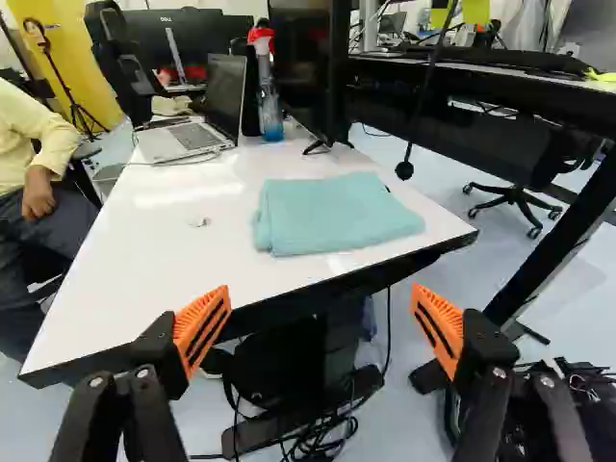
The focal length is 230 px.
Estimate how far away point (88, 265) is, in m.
0.302
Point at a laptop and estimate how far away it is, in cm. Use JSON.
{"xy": [192, 136], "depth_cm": 72.0}
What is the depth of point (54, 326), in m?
0.228
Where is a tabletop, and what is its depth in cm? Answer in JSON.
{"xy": [115, 288], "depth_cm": 27.4}
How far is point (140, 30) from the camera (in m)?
1.909
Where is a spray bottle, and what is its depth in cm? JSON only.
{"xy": [269, 110], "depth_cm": 67.8}
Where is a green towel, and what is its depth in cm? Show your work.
Location: (332, 213)
Opposite edges: (252, 220), (404, 206)
Size in the image = √((404 − 252)² + (220 − 206)²) = 153 px
True size ≈ 26.9 cm
Depth = focal length × true size / size in the image = 230 × 26.9 / 153 = 40.4 cm
